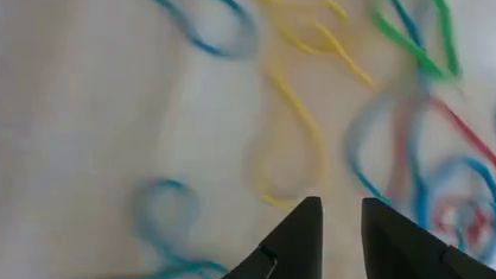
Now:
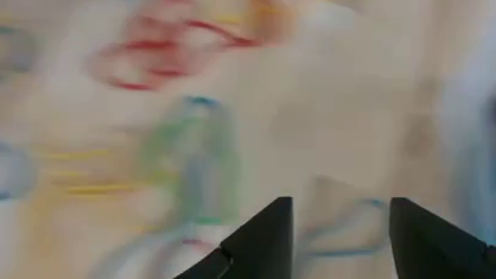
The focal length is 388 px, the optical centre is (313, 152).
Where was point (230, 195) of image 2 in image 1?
[448, 53]
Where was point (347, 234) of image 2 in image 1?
out of view
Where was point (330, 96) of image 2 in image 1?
out of view
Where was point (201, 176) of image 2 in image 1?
[419, 33]
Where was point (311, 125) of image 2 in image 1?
out of view
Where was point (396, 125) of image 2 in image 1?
out of view
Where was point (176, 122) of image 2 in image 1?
out of view
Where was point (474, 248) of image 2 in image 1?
on the gripper
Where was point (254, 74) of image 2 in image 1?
out of view
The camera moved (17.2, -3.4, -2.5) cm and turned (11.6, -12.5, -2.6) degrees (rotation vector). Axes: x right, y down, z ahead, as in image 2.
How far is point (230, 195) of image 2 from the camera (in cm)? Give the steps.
In image 1: (448, 53)
Lens distortion: small
Without the rotation = (448, 53) rotated by (-11.6, 12.5, 2.6) degrees = (550, 136)
Shift in x = 550 − 230 = 320 px
Pixels from centre = 550 − 313 = 237 px
Depth = (focal length × move right − pixels from centre × move ahead) / shift = (388 × 17.2 − 237 × (-2.5)) / 320 = (6673.6 − (-592.5)) / 320 = 7266.1 / 320 = 22.7 cm
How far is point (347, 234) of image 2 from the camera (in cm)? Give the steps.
In image 1: out of view, so can't triangulate
Depth ≈ 23.3 cm
